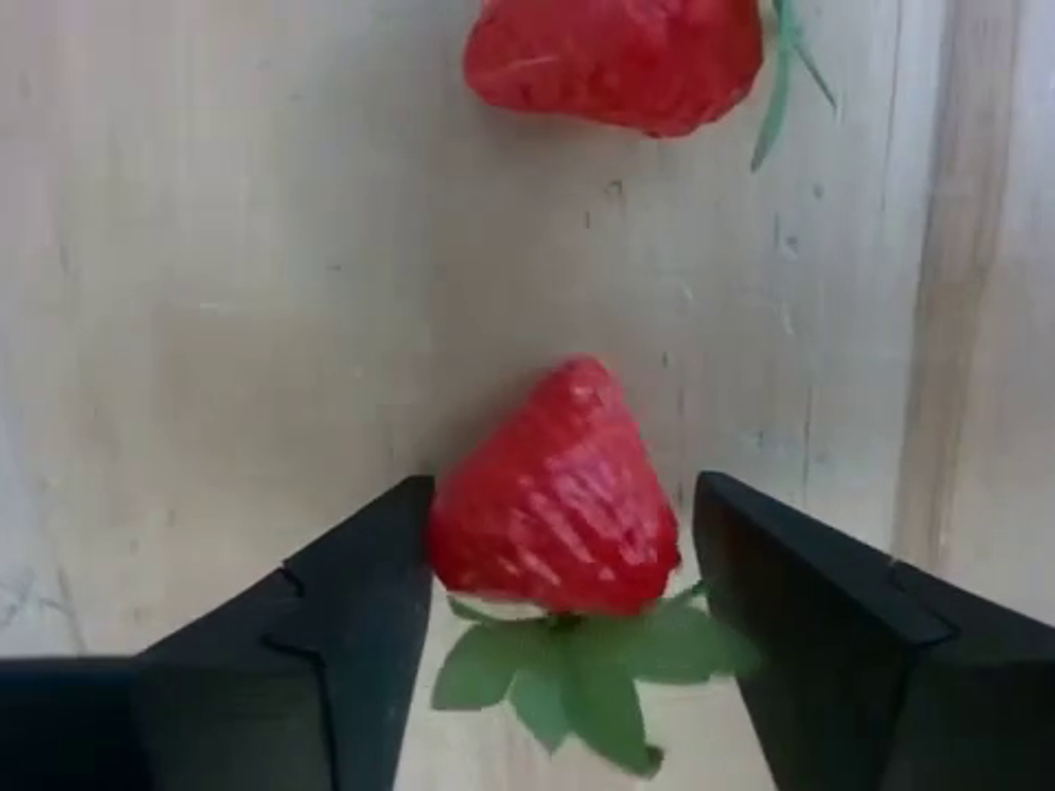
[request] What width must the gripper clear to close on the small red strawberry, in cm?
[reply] 3.0 centimetres
